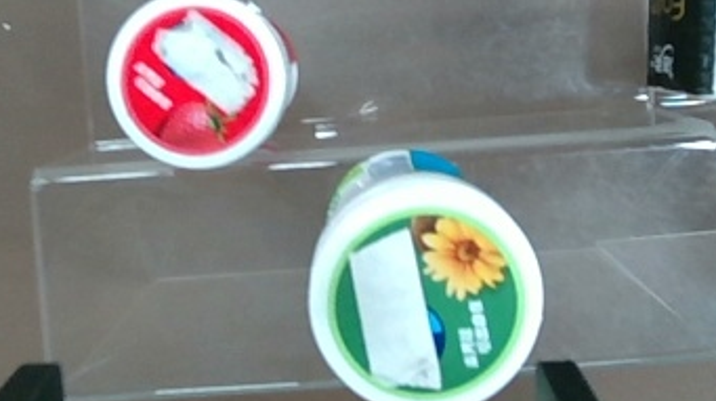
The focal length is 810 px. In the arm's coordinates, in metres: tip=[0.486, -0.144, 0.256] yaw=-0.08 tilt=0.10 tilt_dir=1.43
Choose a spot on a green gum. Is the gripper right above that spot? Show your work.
Green gum: pixel (429, 292)
Going straight down, the gripper lands at: (311, 322)
Gap right in the image ≈ 0.028 m
Gap up in the image ≈ 0.006 m
Image right, in the arm's axes = (cos(yaw), sin(yaw)) = (cos(-0.08), sin(-0.08)) = (0.997, -0.080)
Image up, in the arm's axes = (-sin(yaw), cos(yaw)) = (0.080, 0.997)
Move = gap right * image right + gap up * image up = 0.028 * (0.997, -0.080) + 0.006 * (0.080, 0.997) = (0.028, 0.004) m
New position = tip + move = (0.486, -0.144) + (0.028, 0.004) = (0.514, -0.140) m
Length of the move = sqrt(0.028^2 + 0.004^2) = 0.028 m
Lined up (within 0.02 m)? 0.028 >= 0.02, so no
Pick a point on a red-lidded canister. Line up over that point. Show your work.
Red-lidded canister: pixel (200, 72)
Going straight down, the gripper lands at: (311, 322)
Gap right in the image ≈ -0.036 m
Gap up in the image ≈ 0.057 m
Image right, in the arm's axes = (cos(yaw), sin(yaw)) = (cos(-0.08), sin(-0.08)) = (0.997, -0.080)
Image up, in the arm's axes = (-sin(yaw), cos(yaw)) = (0.080, 0.997)
Move = gap right * image right + gap up * image up = -0.036 * (0.997, -0.080) + 0.057 * (0.080, 0.997) = (-0.031, 0.060) m
New position = tip + move = (0.486, -0.144) + (-0.031, 0.060) = (0.455, -0.084) m
Length of the move = sqrt((-0.031)^2 + 0.060^2) = 0.068 m
Lined up already (within 0.02 m)? 0.068 >= 0.02, so no
